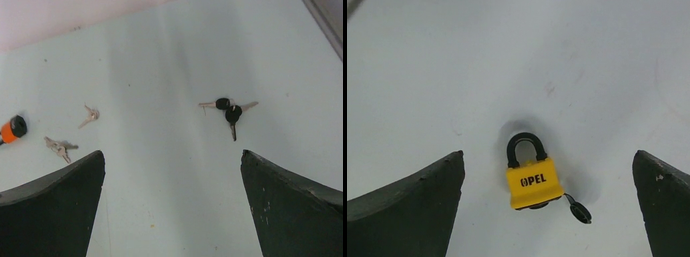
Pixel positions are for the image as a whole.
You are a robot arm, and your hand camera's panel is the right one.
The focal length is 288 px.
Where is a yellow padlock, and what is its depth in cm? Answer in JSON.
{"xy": [577, 212], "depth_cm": 27.1}
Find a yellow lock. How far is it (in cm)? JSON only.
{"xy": [533, 182], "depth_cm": 24.9}
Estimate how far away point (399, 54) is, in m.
0.25
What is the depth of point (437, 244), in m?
0.11
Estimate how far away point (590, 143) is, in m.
0.28
